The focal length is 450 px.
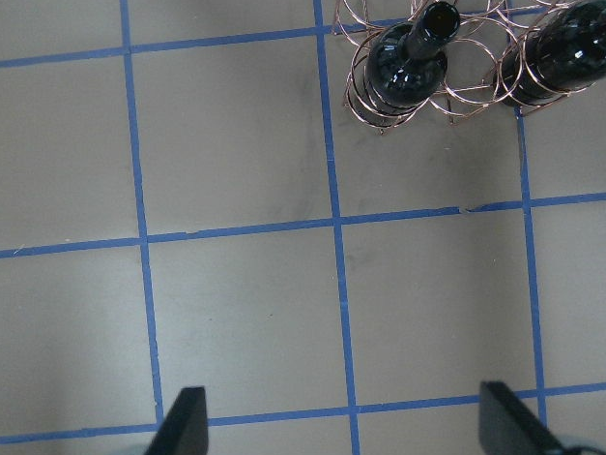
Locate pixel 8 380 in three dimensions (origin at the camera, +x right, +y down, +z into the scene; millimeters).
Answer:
(-377, 196, 574)

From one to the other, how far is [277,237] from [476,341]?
0.282 metres

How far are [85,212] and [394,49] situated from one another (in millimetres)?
420

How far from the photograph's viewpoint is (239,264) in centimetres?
56.3

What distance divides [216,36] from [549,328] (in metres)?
0.553

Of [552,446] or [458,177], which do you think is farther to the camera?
[458,177]

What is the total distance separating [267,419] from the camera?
1.861ft

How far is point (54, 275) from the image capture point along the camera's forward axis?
569 millimetres

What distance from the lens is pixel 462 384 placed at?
559 mm

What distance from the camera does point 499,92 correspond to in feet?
1.716

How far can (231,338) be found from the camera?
565mm

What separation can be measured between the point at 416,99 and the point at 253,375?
382mm

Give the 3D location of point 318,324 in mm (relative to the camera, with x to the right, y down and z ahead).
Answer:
(19, 122, 562)

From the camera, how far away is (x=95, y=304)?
569 millimetres

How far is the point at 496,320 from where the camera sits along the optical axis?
55.6cm

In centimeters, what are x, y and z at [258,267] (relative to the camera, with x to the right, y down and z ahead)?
(-5.6, 5.0, 56.2)

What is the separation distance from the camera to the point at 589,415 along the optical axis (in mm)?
555

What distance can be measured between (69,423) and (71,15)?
51.5 centimetres

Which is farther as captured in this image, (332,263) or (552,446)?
(332,263)

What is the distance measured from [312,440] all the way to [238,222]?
29.2 cm

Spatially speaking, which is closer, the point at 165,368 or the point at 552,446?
the point at 552,446
